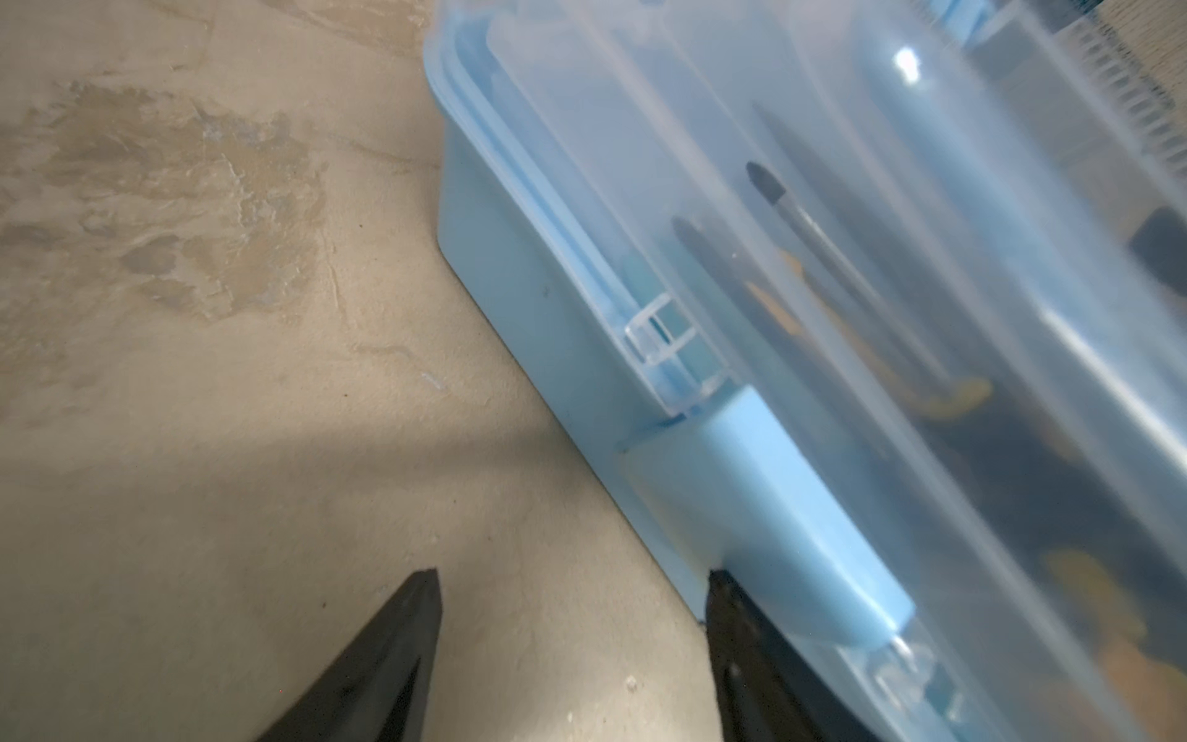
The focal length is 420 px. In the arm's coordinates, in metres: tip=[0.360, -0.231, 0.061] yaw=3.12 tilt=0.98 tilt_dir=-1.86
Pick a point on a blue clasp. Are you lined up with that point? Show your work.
Blue clasp: at (770, 514)
Where the gripper would land if it went straight down: (516, 594)
Offset right in the image ≈ 0.025 m
Offset up in the image ≈ 0.014 m
Image right, in the arm's axes = (cos(yaw), sin(yaw)) = (cos(3.12), sin(3.12)) = (-1.000, 0.022)
Image up, in the arm's axes = (-sin(yaw), cos(yaw)) = (-0.022, -1.000)
Move = offset right · image right + offset up · image up = 0.025 · (-1.000, 0.022) + 0.014 · (-0.022, -1.000) = (-0.025, -0.013) m
Target = tip + move = (0.360, -0.231) + (-0.025, -0.013) = (0.335, -0.244) m
Length of the move = √((-0.025)² + (-0.013)²) = 0.028 m
Lined up (within 0.02 m)? 0.028 ≥ 0.02, so no
